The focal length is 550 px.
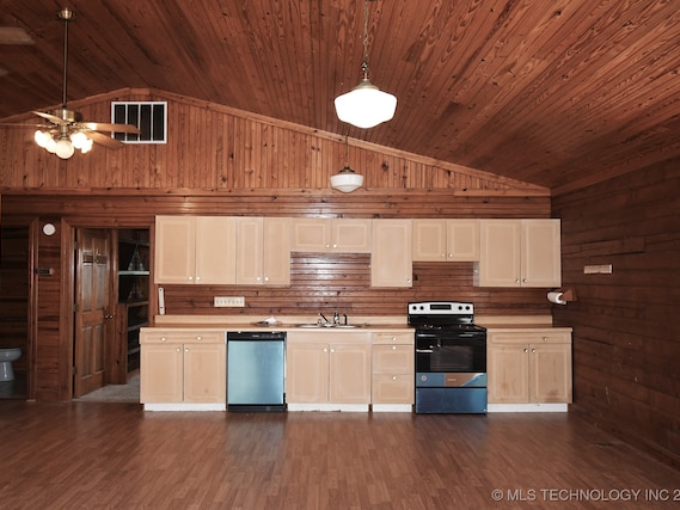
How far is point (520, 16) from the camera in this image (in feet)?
8.85

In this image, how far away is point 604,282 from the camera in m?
5.11

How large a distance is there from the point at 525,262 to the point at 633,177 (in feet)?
5.14

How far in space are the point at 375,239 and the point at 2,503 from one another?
156 inches

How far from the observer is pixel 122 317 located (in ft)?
23.2

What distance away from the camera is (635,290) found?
15.1ft

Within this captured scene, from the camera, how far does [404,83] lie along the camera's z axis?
12.7ft

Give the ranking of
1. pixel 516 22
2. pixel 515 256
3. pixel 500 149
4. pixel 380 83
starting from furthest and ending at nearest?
1. pixel 515 256
2. pixel 500 149
3. pixel 380 83
4. pixel 516 22

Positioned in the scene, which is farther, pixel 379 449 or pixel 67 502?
pixel 379 449

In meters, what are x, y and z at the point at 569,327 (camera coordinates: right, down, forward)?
(2.37, 0.75, 5.74)

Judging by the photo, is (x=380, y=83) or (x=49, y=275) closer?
(x=380, y=83)

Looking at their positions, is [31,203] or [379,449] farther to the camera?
[31,203]

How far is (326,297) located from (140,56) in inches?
121

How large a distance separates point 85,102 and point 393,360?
431 cm

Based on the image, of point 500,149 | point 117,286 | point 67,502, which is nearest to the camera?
point 67,502

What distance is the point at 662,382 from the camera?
4227 mm

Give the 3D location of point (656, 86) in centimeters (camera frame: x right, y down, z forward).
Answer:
(177, -94, 311)

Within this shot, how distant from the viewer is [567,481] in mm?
3766

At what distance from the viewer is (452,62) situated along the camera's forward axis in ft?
11.1

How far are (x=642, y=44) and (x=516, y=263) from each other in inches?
135

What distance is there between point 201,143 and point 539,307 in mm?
4184

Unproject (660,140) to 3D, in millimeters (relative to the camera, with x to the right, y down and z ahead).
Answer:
(2279, -817, 3973)

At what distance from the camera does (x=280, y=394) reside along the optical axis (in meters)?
5.54
